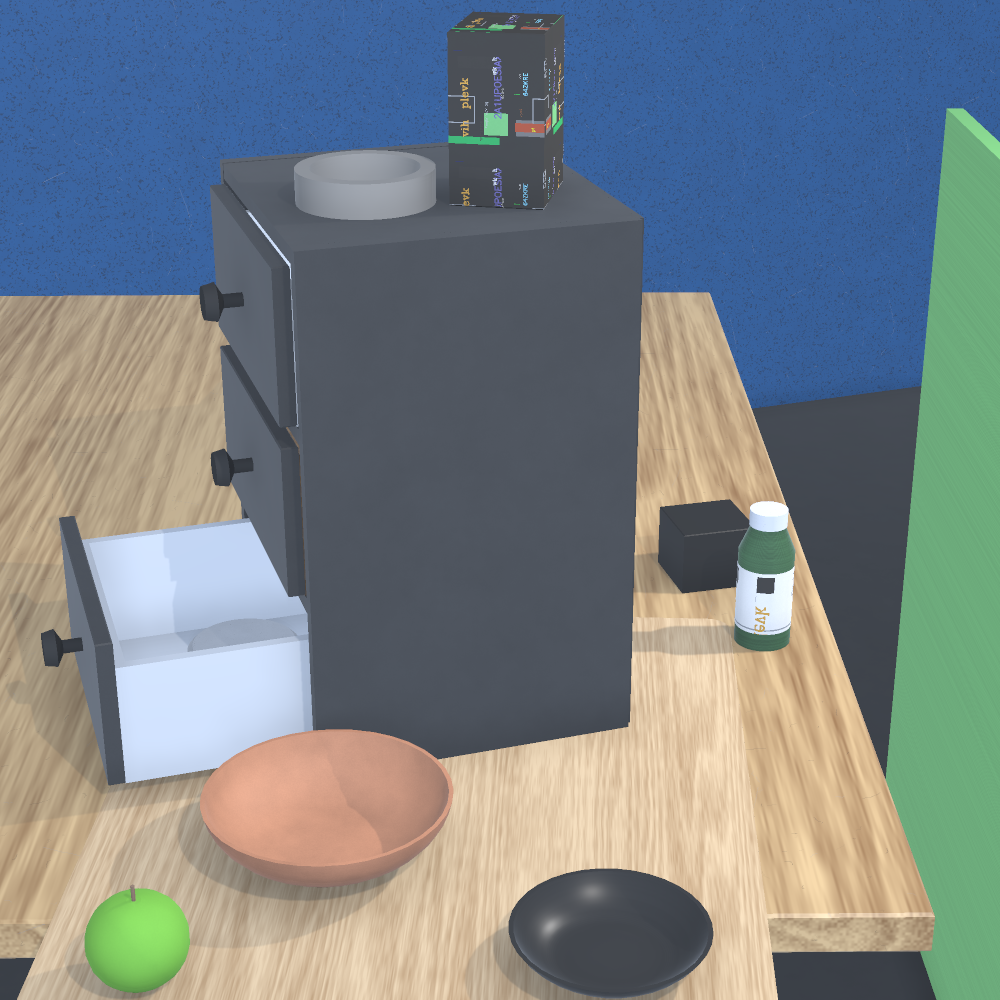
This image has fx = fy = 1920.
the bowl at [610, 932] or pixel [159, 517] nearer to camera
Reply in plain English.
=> The bowl at [610, 932] sits closer.
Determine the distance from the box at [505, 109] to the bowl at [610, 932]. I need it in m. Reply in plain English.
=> About 0.54 meters apart.
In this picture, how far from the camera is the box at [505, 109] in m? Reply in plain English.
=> Approximately 1.27 meters.
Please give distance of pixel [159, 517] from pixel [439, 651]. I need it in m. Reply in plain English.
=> Estimated: 0.51 meters.
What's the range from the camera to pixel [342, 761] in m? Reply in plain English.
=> 1.33 meters.
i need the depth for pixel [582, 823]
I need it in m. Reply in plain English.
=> Maybe 1.30 meters.
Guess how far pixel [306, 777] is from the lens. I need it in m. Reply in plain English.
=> About 1.33 meters.
